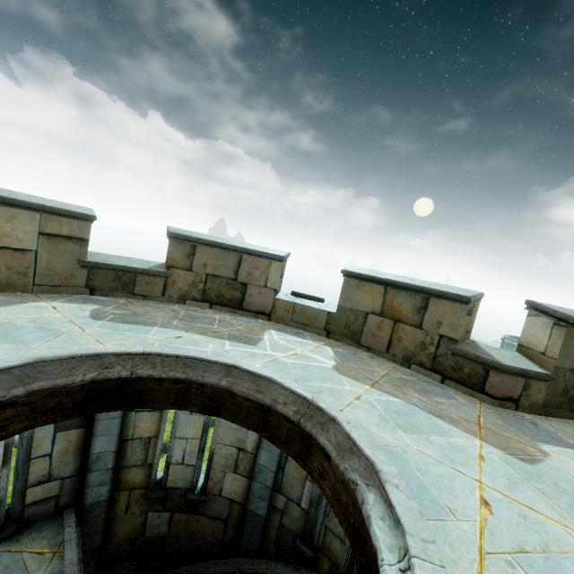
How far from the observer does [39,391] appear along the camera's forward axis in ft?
8.63

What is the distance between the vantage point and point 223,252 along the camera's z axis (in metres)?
6.02

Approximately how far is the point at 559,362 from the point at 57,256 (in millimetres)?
7770

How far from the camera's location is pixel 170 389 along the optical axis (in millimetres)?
3350

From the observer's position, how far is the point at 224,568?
6.41 meters

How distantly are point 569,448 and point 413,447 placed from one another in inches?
85.5

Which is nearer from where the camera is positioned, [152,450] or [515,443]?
[515,443]

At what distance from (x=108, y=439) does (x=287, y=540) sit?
14.4ft

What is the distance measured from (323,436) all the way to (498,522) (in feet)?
4.37

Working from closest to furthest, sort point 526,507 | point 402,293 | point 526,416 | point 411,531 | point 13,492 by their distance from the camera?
point 411,531 → point 526,507 → point 526,416 → point 402,293 → point 13,492

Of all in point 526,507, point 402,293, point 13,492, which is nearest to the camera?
point 526,507

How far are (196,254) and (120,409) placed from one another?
3380mm

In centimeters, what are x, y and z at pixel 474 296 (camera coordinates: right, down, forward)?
(287, 14, 438)

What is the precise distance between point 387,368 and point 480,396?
1.31 m

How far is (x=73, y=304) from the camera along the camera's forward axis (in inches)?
178

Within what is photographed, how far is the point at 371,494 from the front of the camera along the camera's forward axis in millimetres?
2068

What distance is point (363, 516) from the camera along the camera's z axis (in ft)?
6.48

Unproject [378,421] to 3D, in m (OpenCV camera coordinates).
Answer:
(0.94, 1.38, 2.93)

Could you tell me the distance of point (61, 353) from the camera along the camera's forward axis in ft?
9.18

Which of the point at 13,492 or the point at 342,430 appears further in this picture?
the point at 13,492

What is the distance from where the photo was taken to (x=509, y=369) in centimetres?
391

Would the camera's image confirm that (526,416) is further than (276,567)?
No

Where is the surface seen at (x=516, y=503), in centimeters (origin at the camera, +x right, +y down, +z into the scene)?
(172, 163, 216)
